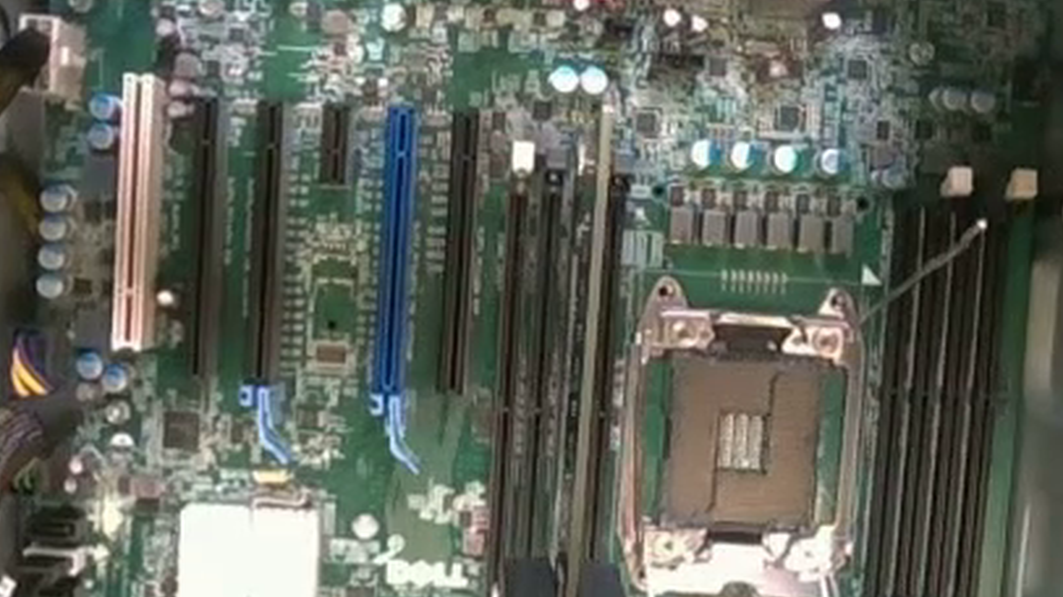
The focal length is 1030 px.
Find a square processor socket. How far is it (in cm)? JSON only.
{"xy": [744, 435], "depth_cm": 33.5}
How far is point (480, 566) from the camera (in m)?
0.336
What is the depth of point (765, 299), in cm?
33.4
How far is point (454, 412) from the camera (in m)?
0.334
